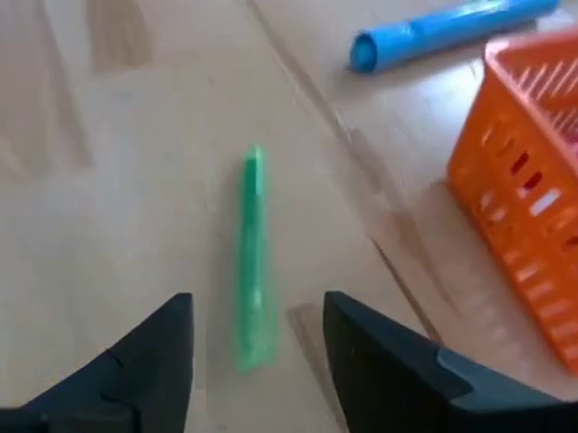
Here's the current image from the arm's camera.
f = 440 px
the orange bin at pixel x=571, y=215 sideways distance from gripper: right 9 centimeters
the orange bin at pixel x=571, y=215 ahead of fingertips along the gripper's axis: 2 centimeters
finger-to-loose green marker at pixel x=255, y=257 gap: 5 centimeters
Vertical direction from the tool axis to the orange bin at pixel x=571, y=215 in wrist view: up
